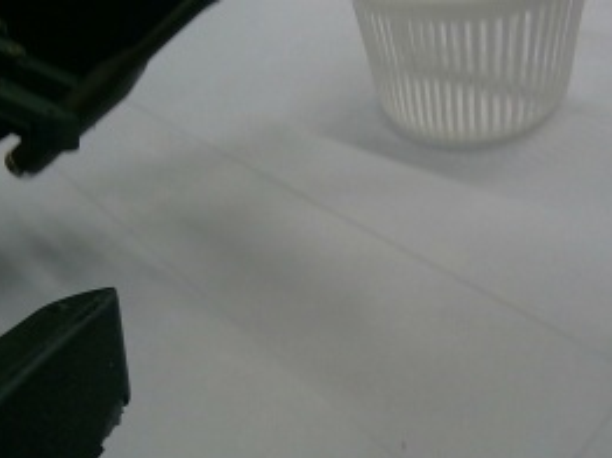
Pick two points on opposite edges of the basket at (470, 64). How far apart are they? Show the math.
Physical size ≈ 12.0 cm
Edge pixels: (372, 73), (571, 73)
Size in the image = 571 - 372 = 199 px
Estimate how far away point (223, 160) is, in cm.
38.9
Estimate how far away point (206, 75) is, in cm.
47.8
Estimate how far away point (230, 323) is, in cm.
28.7
